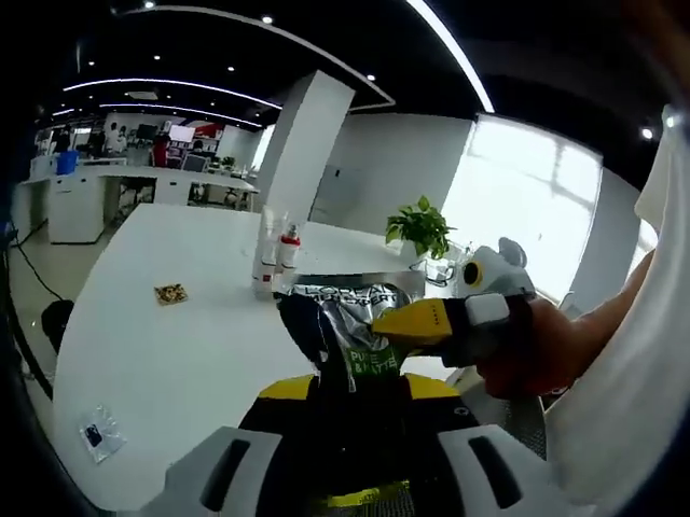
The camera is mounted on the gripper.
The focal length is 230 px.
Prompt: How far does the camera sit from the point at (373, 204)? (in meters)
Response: 3.07 meters

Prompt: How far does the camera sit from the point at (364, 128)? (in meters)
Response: 3.18 meters

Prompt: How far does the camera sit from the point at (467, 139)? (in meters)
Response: 2.22 meters

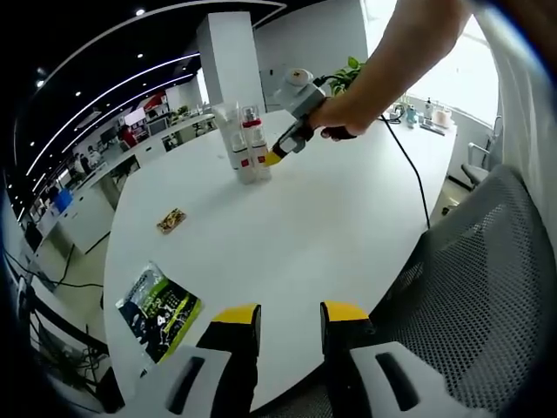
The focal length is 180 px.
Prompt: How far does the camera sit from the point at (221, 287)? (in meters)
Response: 0.21 meters

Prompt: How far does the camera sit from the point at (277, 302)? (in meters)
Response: 0.19 meters

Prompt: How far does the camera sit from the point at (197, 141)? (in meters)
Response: 0.85 meters

